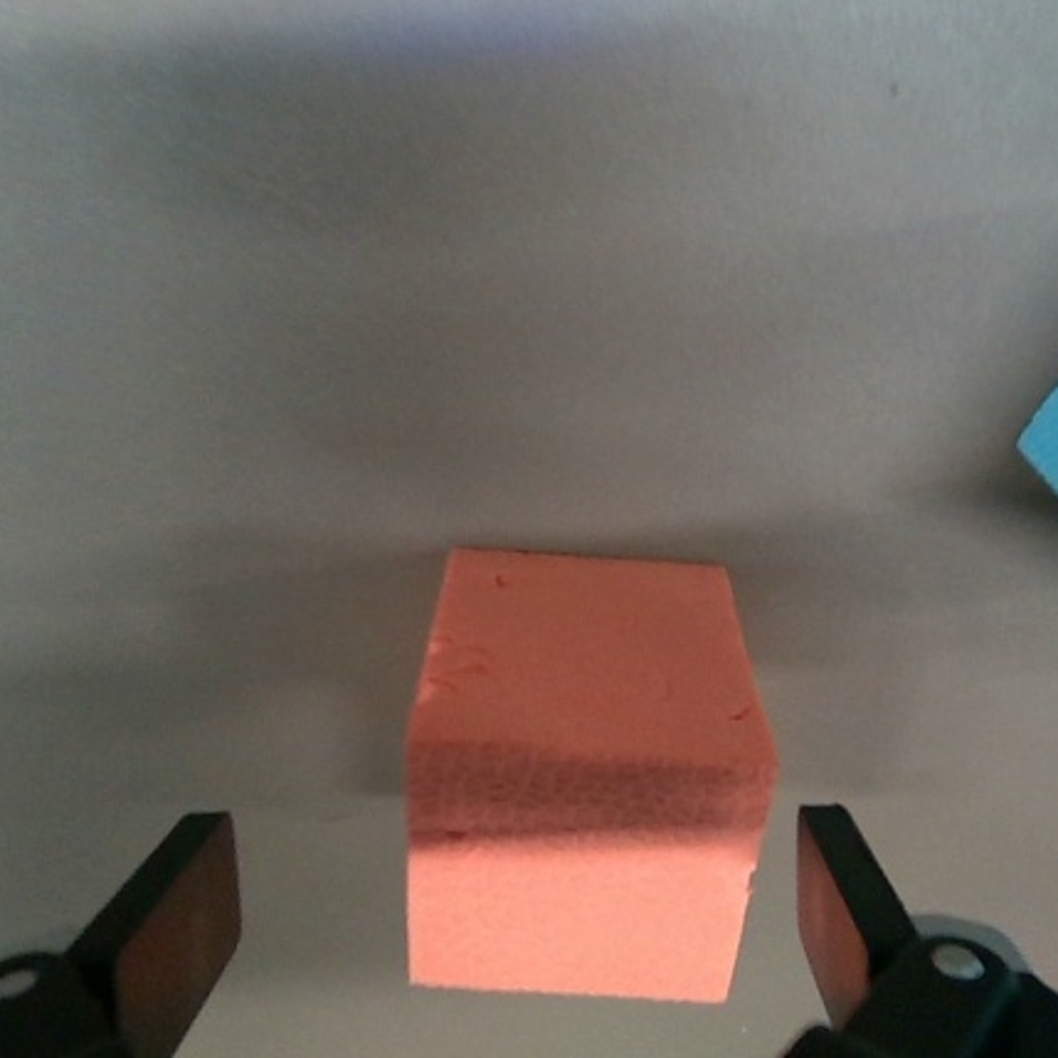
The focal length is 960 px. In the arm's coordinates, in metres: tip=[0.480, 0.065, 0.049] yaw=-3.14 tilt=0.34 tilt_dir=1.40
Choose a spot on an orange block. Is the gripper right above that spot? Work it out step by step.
Orange block: pixel (590, 743)
Where the gripper would land: (519, 817)
Offset right in the picture ≈ 0.013 m
Offset up in the picture ≈ 0.019 m
Picture right, in the arm's axes = (cos(yaw), sin(yaw)) = (cos(-3.14), sin(-3.14)) = (-1.000, -0.002)
Picture up, in the arm's axes = (-sin(yaw), cos(yaw)) = (0.002, -1.000)
Move = offset right * picture right + offset up * picture up = 0.013 * (-1.000, -0.002) + 0.019 * (0.002, -1.000) = (-0.013, -0.019) m
New position = tip + move = (0.480, 0.065) + (-0.013, -0.019) = (0.467, 0.046) m
Length of the move = sqrt((-0.013)^2 + (-0.019)^2) = 0.023 m
Lined up (within 0.02 m)? 0.023 >= 0.02, so no
